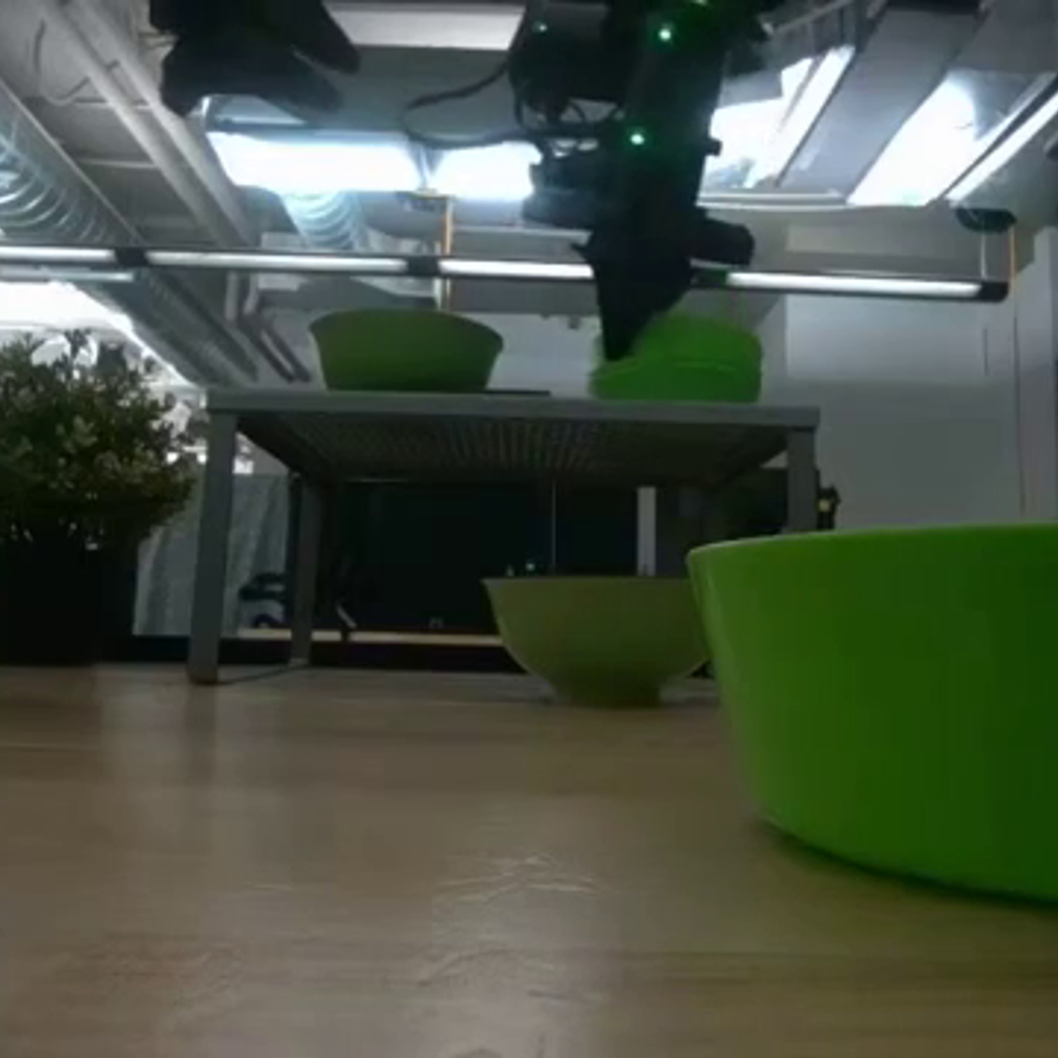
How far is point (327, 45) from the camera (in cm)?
50.7
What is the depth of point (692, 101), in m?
0.566
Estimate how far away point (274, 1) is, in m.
0.492
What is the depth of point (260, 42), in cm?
54.4
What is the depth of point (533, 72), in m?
0.615
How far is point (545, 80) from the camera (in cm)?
61.6
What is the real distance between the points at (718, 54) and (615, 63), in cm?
6.4
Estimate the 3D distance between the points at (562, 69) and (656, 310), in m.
0.160
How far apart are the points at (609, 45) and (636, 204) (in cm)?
9.9
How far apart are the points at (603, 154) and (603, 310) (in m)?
0.095
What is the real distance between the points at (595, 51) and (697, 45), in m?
0.064
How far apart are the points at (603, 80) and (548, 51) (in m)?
0.039
